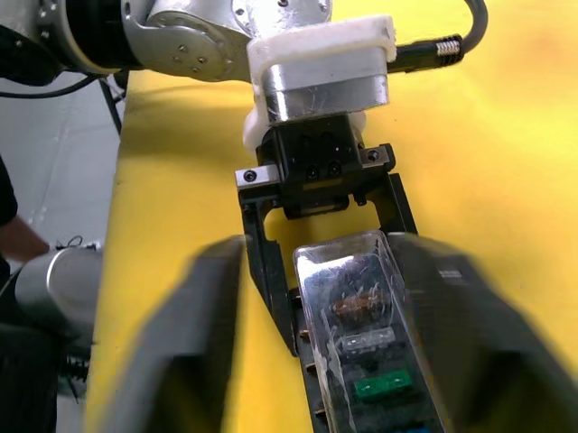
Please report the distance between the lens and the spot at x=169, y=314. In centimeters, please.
approx. 7 cm
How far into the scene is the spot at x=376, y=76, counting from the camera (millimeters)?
approx. 116 mm
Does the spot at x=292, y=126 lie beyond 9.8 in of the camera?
no
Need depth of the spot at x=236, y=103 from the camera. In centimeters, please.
approx. 27 cm
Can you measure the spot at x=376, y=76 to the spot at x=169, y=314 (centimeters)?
approx. 10 cm
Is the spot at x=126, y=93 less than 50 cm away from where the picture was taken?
yes
